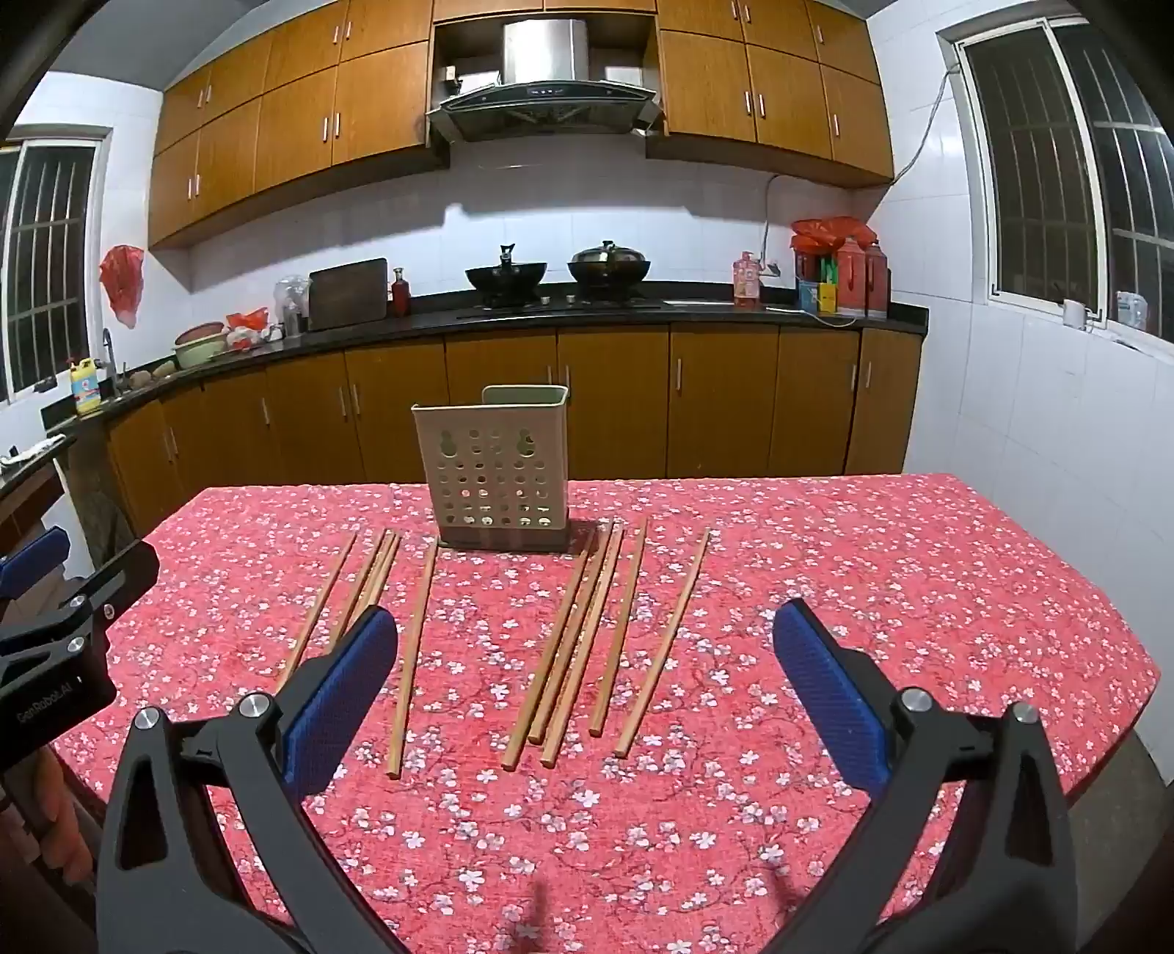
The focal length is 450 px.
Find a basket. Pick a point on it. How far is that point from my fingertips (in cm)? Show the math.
Where the fingertips would meet: at (589, 601), depth ≈ 12.9 cm
Basket: at (495, 459), depth ≈ 37.6 cm
Forward = object depth - fingertip depth = 37.6 - 12.9 = 24.7 cm
Right of the fingertips ≈ -7.7 cm
Down from the fingertips ≈ -5.1 cm
Straight-line distance = √(forward² + right² + down²) = √(24.7² + (-7.7)² + (-5.1)²) = 26.4 cm
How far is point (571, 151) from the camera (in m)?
1.606
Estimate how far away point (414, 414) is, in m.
0.359
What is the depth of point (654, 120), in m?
1.389
